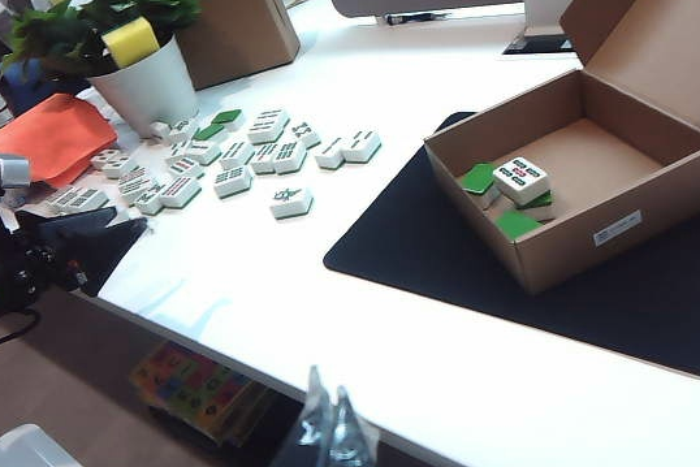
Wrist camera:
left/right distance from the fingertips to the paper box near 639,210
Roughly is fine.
right: 20 centimetres
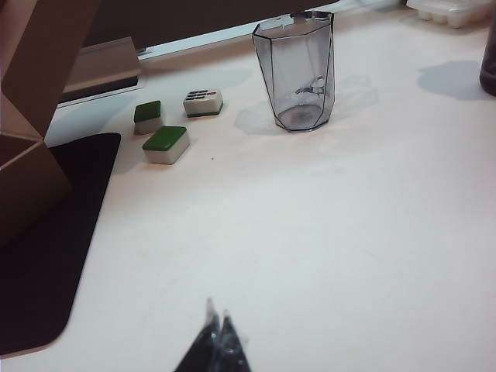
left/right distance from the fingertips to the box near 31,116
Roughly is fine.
left: 19 centimetres
